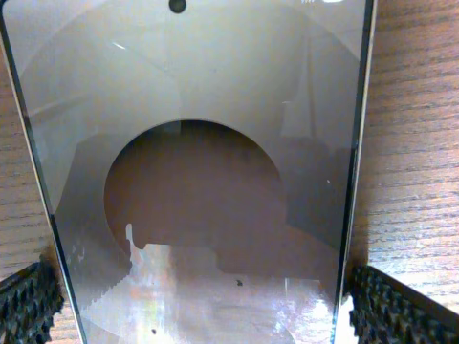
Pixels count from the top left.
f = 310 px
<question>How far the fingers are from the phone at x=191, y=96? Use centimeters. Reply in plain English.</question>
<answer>Straight-line range from the fingertips to the phone at x=191, y=96: 5.7 centimeters.</answer>
